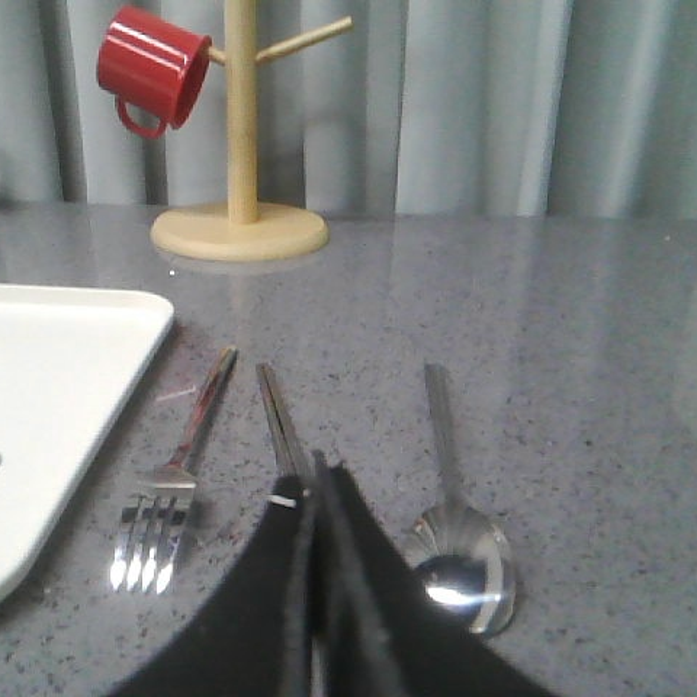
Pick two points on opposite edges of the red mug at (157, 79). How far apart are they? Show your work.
Real size ≈ 7.6 cm
Edges: (99, 56), (196, 95)
Size in the image = √((196 - 99)² + (95 - 56)²) = 105 px
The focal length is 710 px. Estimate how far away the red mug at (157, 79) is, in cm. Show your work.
Depth = focal length · real size / size in the image = 710 · 7.6 / 105 = 51.4 cm
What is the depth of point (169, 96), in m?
0.54
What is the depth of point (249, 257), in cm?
54.6
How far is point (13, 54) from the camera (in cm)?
64.9
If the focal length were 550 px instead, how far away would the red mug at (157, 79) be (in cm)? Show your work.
Depth = focal length · real size / size in the image = 550 · 7.6 / 105 = 39.8 cm
